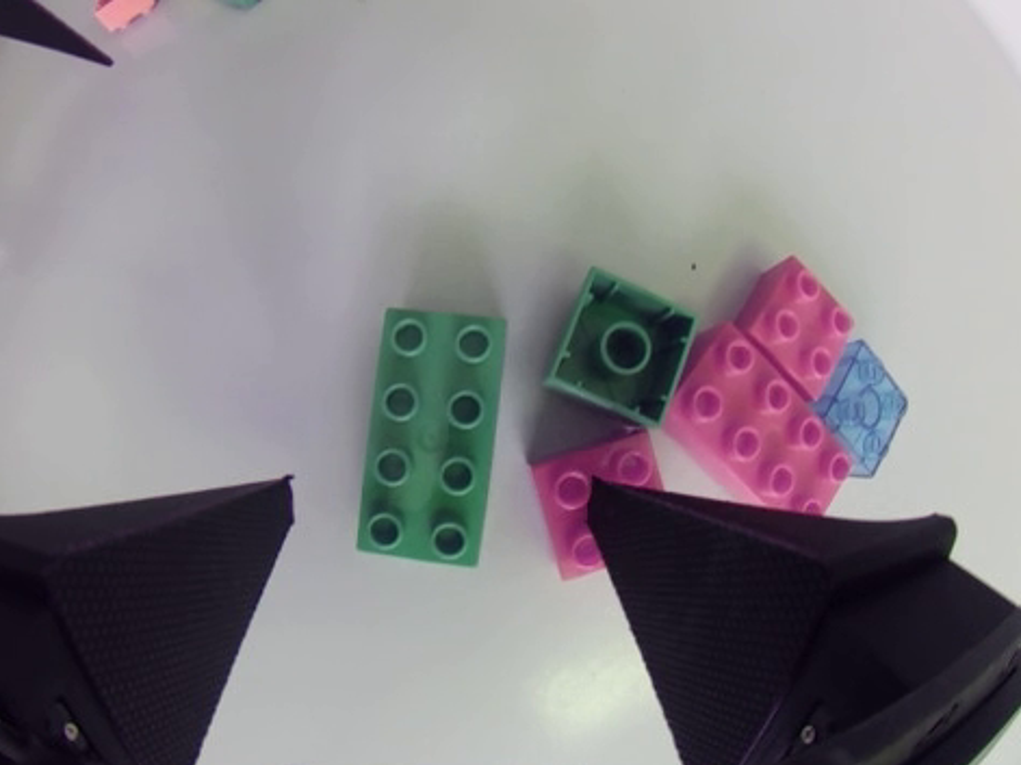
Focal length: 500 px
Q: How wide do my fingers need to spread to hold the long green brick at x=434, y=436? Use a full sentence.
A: A grasp on the long green brick at x=434, y=436 requires a jaw opening of about 31 mm.
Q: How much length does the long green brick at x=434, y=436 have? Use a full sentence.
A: Along its longest axis, the long green brick at x=434, y=436 measures 63 mm.
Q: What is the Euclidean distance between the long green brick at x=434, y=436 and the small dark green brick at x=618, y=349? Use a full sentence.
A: From the long green brick at x=434, y=436 to the small dark green brick at x=618, y=349 it is 52 mm.
